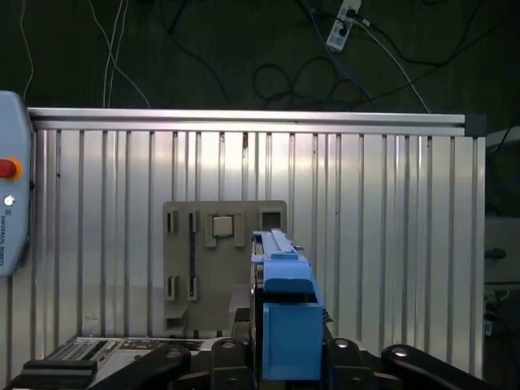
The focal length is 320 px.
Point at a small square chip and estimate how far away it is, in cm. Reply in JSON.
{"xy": [222, 225], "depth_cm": 53.3}
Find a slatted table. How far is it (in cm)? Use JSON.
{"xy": [389, 244], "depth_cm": 55.3}
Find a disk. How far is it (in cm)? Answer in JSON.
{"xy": [285, 313], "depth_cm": 11.2}
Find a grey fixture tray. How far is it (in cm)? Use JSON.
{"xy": [184, 276], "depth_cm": 54.0}
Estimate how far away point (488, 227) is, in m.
1.02
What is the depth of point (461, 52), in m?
1.39
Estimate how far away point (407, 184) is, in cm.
55.6
